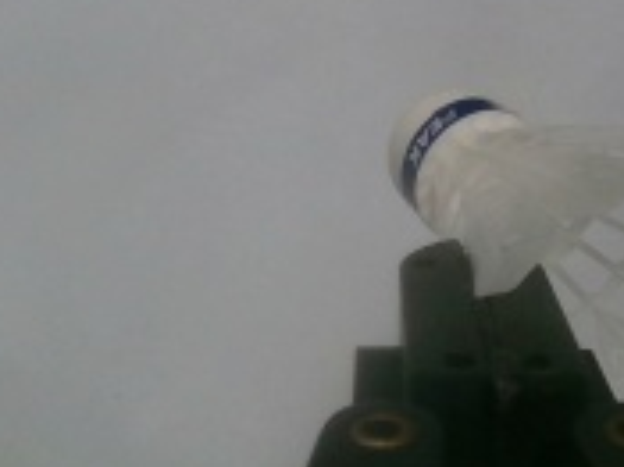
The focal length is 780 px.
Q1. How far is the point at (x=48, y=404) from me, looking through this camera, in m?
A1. Roughly 0.293 m

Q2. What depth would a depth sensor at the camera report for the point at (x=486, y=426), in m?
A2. Roughly 0.080 m

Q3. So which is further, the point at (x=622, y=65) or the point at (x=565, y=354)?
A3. The point at (x=622, y=65)

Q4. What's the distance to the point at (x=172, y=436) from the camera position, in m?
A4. Roughly 0.299 m

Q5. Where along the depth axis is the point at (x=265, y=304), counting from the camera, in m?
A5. Roughly 0.328 m

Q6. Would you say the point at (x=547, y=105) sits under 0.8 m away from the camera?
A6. Yes

